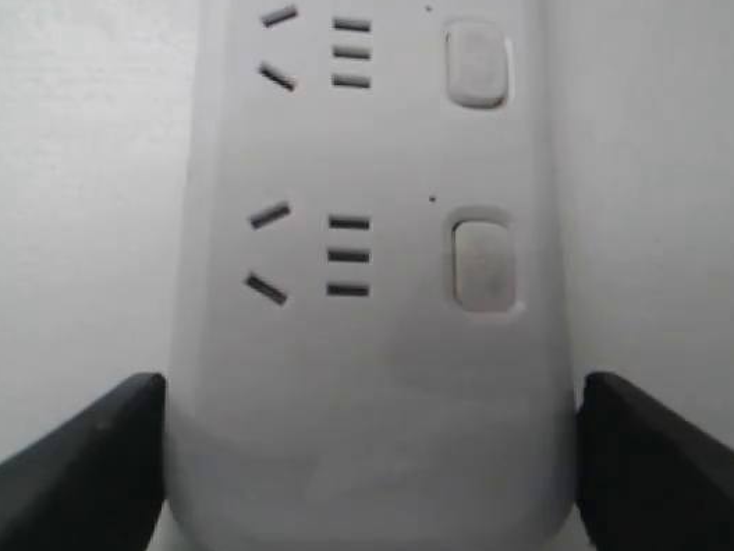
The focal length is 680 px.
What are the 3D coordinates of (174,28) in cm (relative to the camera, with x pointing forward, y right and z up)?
(16.2, -4.5, 5.8)

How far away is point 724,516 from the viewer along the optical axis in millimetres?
78

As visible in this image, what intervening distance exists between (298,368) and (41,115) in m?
0.088

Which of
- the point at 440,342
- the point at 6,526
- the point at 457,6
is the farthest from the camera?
the point at 457,6

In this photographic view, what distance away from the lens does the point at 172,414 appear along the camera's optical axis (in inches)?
4.32

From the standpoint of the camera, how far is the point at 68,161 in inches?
5.87

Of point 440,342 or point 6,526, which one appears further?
point 440,342

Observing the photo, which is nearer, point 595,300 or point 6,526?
point 6,526

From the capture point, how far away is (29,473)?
8.2cm

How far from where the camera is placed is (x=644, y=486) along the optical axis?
0.097 metres

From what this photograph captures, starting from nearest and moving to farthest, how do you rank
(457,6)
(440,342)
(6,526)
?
(6,526) < (440,342) < (457,6)

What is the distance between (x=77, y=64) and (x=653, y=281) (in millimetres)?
140

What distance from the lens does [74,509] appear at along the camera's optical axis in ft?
0.281

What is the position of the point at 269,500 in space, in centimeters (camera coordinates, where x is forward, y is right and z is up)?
(10.5, -1.5, -3.4)

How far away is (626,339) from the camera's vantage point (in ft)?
0.501

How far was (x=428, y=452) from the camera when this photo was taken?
110mm

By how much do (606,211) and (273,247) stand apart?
86 millimetres

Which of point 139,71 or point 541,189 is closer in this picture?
point 541,189

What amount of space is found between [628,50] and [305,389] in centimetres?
12.7

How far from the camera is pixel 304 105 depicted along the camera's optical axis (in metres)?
0.128

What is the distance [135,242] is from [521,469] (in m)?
0.090

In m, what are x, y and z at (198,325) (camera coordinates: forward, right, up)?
(0.113, -0.028, -0.008)

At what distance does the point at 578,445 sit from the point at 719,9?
0.440 ft
